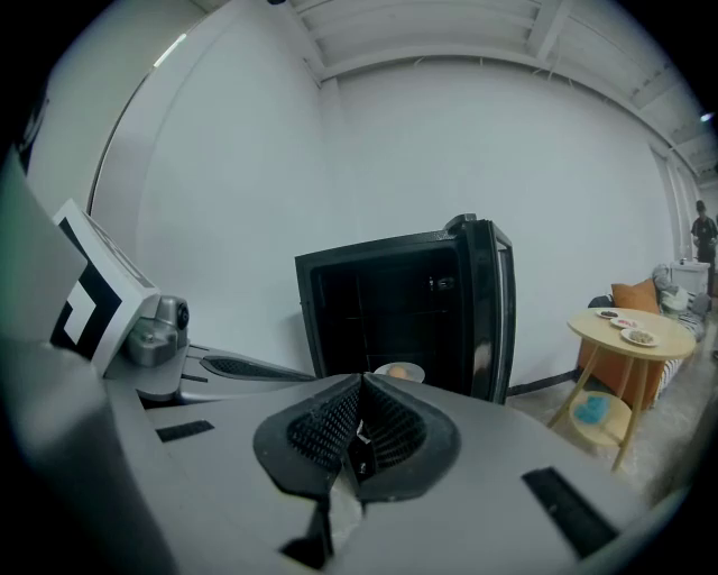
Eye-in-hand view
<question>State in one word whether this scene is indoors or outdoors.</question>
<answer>Indoors</answer>
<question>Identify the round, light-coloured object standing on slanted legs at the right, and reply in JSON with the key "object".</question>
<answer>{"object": "table"}</answer>
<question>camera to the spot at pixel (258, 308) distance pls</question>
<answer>19.9 in</answer>
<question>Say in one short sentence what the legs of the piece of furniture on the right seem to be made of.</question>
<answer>They seem to be made of wood.</answer>
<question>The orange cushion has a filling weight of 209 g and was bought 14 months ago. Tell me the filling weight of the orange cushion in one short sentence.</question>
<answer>The orange cushion has a filling weight of 209 g.</answer>
